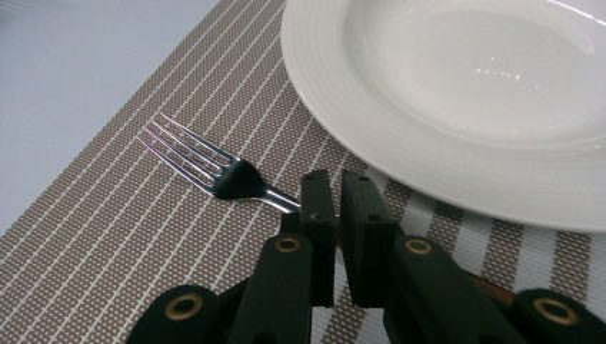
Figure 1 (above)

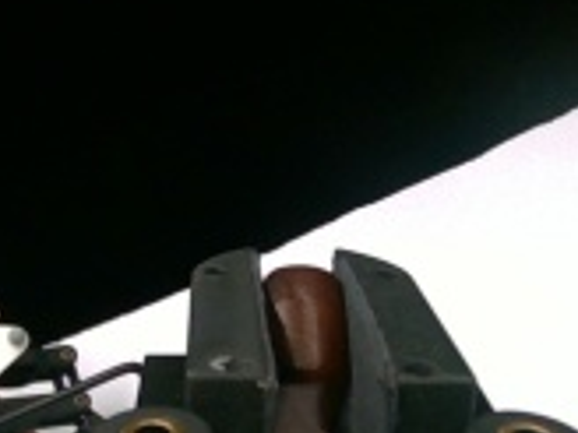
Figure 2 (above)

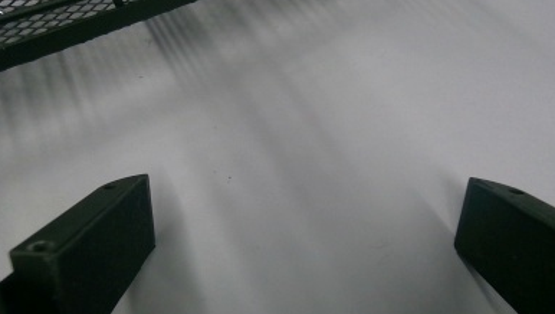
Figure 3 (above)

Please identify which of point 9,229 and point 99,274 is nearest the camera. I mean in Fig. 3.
Point 99,274 is closer to the camera.

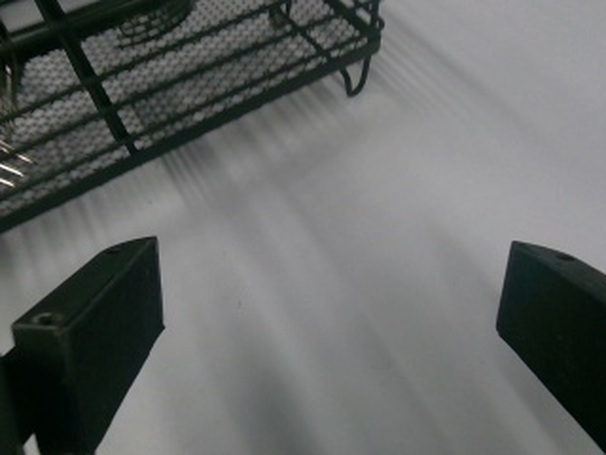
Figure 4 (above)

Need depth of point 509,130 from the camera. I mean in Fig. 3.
That's 0.116m.

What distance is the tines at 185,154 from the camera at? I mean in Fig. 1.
Around 0.166m.

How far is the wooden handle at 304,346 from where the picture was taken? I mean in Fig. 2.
It's 0.096m away.

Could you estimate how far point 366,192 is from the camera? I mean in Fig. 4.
Roughly 0.165m.

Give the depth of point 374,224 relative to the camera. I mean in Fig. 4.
It's about 0.158m away.

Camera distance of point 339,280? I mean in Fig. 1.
About 0.108m from the camera.

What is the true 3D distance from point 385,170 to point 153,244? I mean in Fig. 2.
Best guess: 0.375m.

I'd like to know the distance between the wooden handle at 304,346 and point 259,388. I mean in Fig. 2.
0.023m or so.

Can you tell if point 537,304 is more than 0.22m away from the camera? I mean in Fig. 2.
Yep

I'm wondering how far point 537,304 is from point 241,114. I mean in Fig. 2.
I get 0.705m.

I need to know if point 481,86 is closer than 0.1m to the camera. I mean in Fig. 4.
Nope

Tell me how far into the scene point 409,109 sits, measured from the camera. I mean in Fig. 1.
0.147m from the camera.

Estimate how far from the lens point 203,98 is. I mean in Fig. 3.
About 0.120m from the camera.

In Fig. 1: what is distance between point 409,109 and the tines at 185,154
They're about 0.117m apart.

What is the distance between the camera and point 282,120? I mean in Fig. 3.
About 0.116m.

